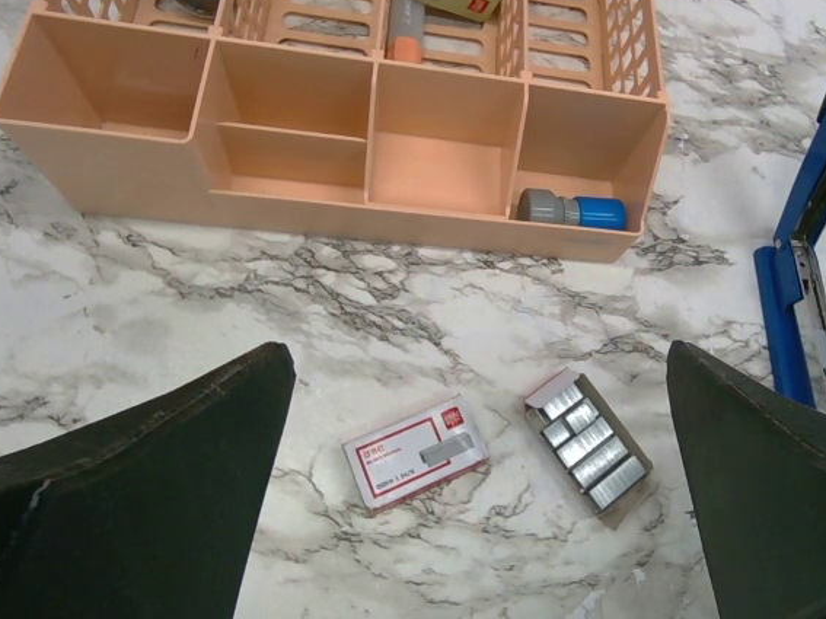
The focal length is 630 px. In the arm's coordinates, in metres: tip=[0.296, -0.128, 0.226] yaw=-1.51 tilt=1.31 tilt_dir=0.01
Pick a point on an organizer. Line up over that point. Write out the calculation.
Organizer: pixel (204, 139)
Where the gripper would land: (408, 469)
Error right in the image: about -0.113 m
Error up in the image: about 0.145 m
Image right, in the arm's axes = (cos(yaw), sin(yaw)) = (cos(-1.51), sin(-1.51)) = (0.061, -0.998)
Image up, in the arm's axes = (-sin(yaw), cos(yaw)) = (0.998, 0.061)
Move = error right * image right + error up * image up = -0.113 * (0.061, -0.998) + 0.145 * (0.998, 0.061) = (0.138, 0.122) m
New position = tip + move = (0.296, -0.128) + (0.138, 0.122) = (0.434, -0.006) m
Length of the move = sqrt(0.138^2 + 0.122^2) = 0.184 m
Lined up before moving (within 0.02 m)? 0.184 >= 0.02, so no
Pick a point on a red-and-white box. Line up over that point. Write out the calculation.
Red-and-white box: pixel (423, 450)
Where the gripper would land: (408, 469)
Error right in the image: about 0.007 m
Error up in the image: about 0.010 m
Image right, in the arm's axes = (cos(yaw), sin(yaw)) = (cos(-1.51), sin(-1.51)) = (0.061, -0.998)
Image up, in the arm's axes = (-sin(yaw), cos(yaw)) = (0.998, 0.061)
Move = error right * image right + error up * image up = 0.007 * (0.061, -0.998) + 0.010 * (0.998, 0.061) = (0.010, -0.006) m
New position = tip + move = (0.296, -0.128) + (0.010, -0.006) = (0.306, -0.134) m
Length of the move = sqrt(0.010^2 + (-0.006)^2) = 0.012 m
Lined up before moving (within 0.02 m)? 0.012 < 0.02, so yes
